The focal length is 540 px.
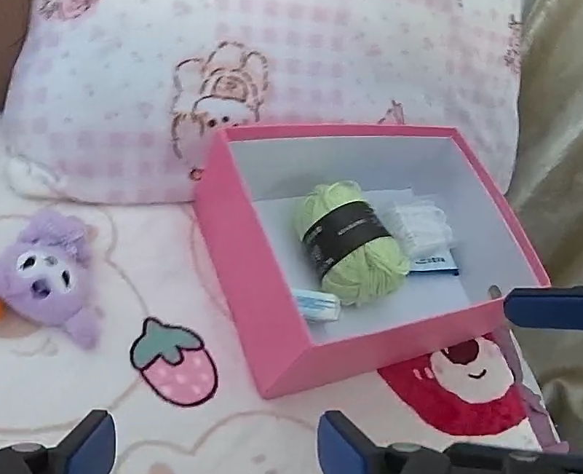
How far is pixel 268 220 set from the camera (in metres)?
0.550

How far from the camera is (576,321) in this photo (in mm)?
209

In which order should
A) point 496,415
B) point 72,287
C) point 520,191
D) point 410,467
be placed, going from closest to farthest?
point 410,467, point 72,287, point 496,415, point 520,191

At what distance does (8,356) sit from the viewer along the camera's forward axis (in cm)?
36.7

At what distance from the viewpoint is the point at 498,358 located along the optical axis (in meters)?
0.557

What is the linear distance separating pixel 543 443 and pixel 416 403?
0.570 ft

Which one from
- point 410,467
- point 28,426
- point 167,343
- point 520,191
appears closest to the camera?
point 410,467

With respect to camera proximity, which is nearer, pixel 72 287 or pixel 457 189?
pixel 72 287

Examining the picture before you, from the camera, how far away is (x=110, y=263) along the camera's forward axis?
45.0 centimetres

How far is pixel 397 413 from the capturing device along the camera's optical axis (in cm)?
46.8

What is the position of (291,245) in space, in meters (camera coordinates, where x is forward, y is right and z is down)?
(0.538, 0.000, 0.008)

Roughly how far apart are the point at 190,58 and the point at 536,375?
752 millimetres

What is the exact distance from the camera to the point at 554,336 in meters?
0.838

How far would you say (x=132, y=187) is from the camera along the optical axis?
484mm

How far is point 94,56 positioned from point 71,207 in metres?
0.140

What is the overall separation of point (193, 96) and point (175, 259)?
15.1cm

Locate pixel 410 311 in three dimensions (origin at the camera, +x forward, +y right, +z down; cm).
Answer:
(54.5, 12.3, 7.4)

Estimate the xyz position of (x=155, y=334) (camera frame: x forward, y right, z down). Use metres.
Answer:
(0.428, -0.110, 0.079)

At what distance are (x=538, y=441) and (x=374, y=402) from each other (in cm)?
21.1

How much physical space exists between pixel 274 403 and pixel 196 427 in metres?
0.070

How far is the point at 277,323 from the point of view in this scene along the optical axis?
394 millimetres
